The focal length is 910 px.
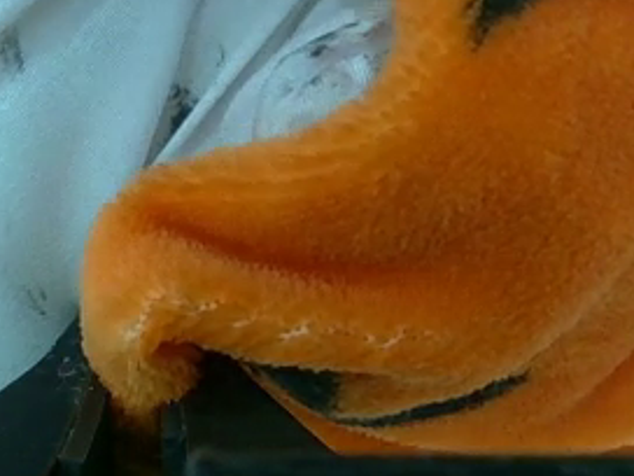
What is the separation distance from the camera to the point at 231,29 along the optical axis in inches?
4.68

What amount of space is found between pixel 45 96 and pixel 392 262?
0.156 ft

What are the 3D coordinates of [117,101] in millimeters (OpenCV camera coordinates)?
(-26, -18, 116)

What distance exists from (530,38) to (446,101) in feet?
0.042

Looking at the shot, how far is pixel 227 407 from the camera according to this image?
9.6 centimetres

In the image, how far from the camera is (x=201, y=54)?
119mm

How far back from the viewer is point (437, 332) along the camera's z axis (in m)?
0.109

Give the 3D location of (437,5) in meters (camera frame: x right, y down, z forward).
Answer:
(0.014, -0.027, 0.109)

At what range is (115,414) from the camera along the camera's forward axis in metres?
0.100

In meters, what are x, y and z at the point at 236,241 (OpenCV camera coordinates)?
(-0.009, 0.000, 0.103)

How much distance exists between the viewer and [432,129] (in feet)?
0.351

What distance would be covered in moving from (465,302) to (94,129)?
0.167ft

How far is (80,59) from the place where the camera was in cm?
11.2

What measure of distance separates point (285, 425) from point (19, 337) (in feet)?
0.150

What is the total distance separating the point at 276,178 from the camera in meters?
0.104

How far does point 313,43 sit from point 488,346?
44 millimetres

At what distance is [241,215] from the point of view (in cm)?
10.2
